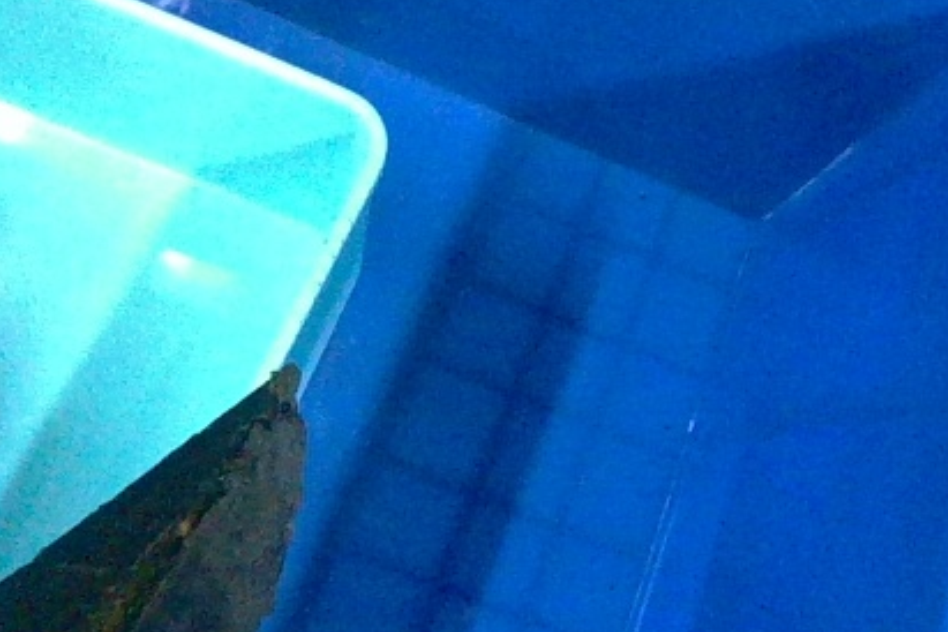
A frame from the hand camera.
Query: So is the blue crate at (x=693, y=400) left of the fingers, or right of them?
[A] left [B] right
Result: [B] right
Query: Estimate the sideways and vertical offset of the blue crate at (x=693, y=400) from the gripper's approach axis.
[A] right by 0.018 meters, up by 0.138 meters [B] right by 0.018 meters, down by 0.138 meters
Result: [B] right by 0.018 meters, down by 0.138 meters
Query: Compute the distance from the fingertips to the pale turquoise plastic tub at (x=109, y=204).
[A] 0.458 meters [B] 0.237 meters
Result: [B] 0.237 meters
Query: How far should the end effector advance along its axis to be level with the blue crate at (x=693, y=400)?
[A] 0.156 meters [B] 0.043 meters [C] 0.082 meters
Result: [A] 0.156 meters
